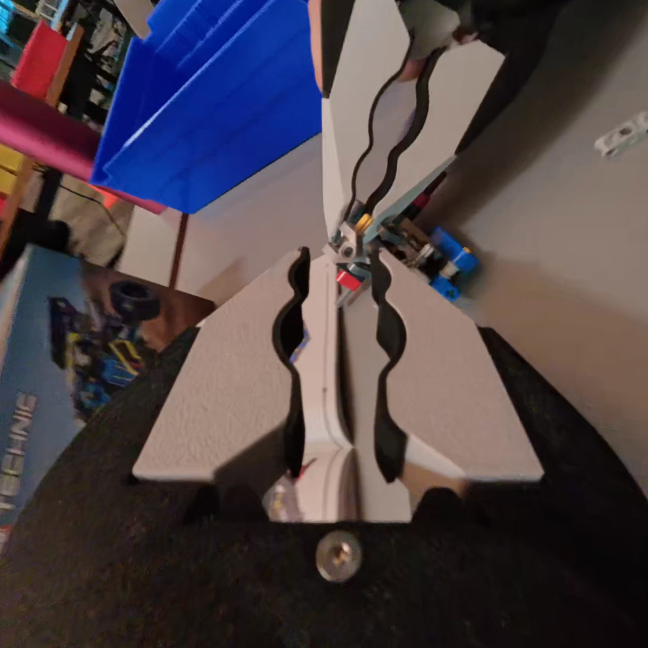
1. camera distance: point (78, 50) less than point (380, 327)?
nope
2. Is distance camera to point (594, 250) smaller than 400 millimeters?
yep
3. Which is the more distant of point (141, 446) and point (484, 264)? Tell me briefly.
Point (484, 264) is deeper.
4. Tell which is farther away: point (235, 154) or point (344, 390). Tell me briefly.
I'd go with point (235, 154).
